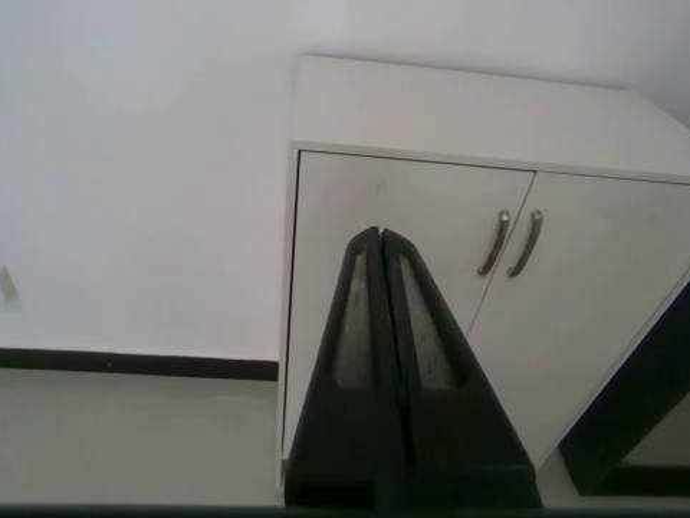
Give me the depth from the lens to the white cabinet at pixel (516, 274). It's about 0.508m away.
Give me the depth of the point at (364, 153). It's about 0.404m away.
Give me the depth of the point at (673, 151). It's about 0.490m away.
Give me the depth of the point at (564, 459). It's about 0.953m away.
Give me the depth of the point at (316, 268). It's about 0.481m away.
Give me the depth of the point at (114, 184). It's about 0.702m away.
